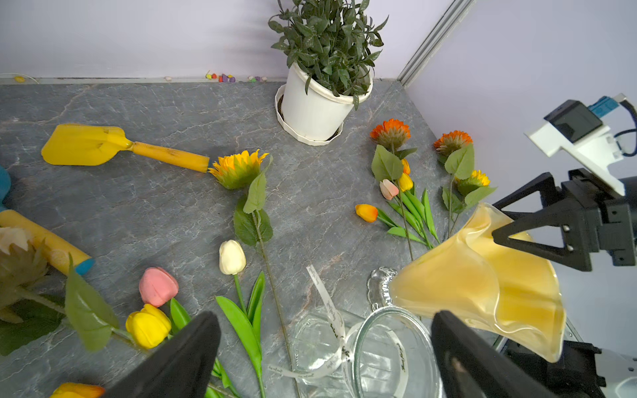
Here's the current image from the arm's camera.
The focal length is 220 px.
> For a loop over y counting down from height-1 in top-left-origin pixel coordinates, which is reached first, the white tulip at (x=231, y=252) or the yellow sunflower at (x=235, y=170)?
the white tulip
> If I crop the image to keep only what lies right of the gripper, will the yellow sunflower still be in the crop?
no
